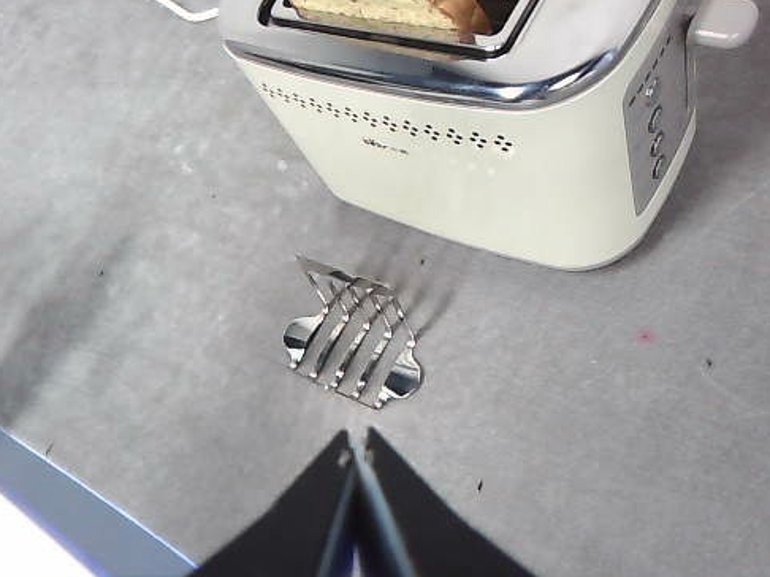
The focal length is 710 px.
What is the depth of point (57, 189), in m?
0.731
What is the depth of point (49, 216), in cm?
71.8
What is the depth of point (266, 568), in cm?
8.2
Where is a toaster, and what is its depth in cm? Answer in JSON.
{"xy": [533, 138], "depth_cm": 34.0}
